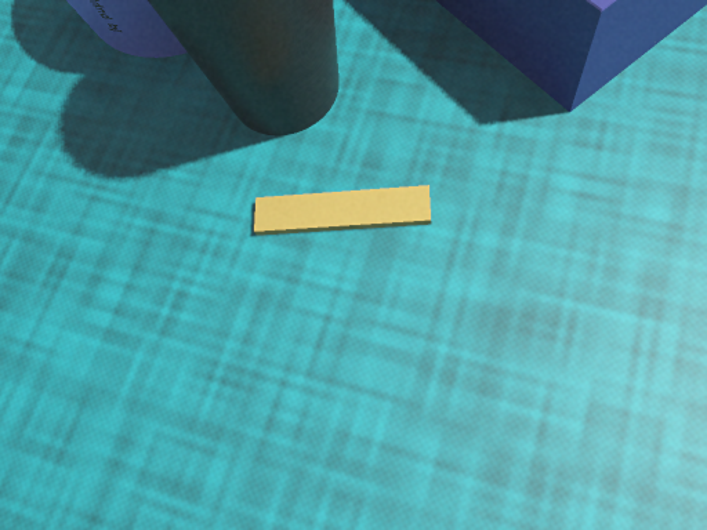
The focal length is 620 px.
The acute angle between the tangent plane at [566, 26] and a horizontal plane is 90°.
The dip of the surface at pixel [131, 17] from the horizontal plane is 85°.
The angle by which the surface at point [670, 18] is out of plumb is 0°.
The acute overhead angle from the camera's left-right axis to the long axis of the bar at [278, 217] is 0°.
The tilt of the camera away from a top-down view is 23°.
